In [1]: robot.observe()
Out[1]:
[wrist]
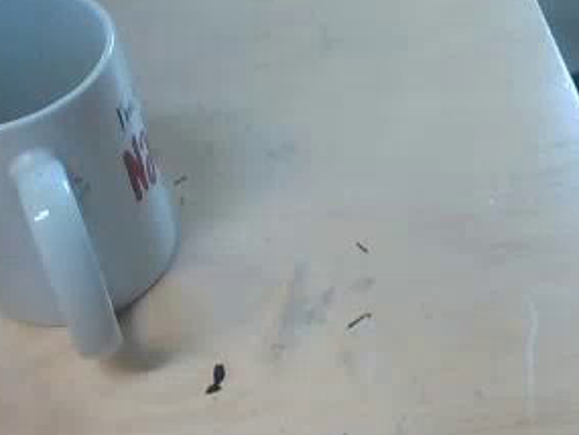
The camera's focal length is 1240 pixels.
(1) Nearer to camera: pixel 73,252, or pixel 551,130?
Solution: pixel 73,252
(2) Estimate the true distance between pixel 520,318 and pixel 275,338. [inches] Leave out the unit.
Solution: 3.5
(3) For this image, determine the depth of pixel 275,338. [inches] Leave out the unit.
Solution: 17.7
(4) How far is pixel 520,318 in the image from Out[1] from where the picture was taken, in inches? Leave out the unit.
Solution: 17.3
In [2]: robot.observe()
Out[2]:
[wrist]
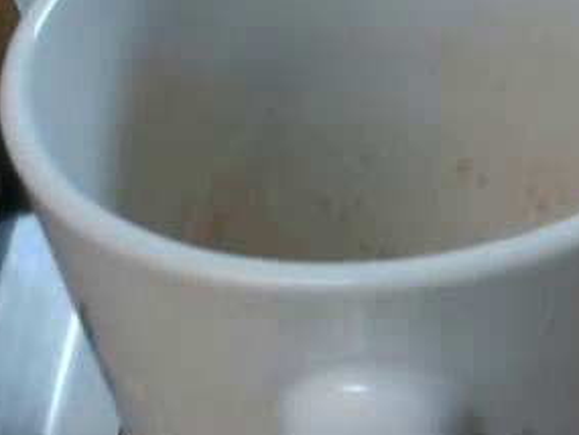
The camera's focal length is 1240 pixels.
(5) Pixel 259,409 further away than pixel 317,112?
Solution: No
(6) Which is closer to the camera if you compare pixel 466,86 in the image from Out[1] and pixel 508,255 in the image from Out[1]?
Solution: pixel 508,255 in the image from Out[1]
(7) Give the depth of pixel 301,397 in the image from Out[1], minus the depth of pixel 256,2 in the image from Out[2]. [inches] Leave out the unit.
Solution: 10.2
